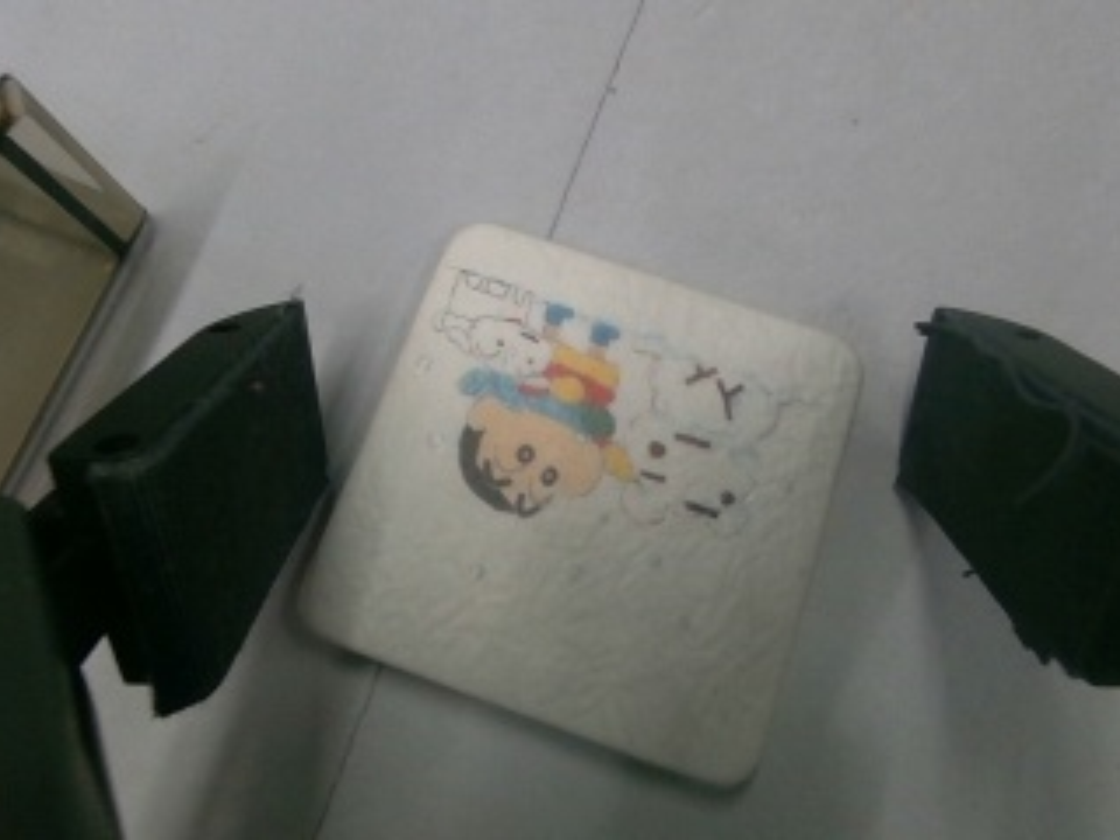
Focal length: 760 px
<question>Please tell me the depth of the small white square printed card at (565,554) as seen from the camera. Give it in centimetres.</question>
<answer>Around 9.1cm.</answer>
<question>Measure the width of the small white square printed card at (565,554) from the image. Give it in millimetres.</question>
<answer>Around 57mm.</answer>
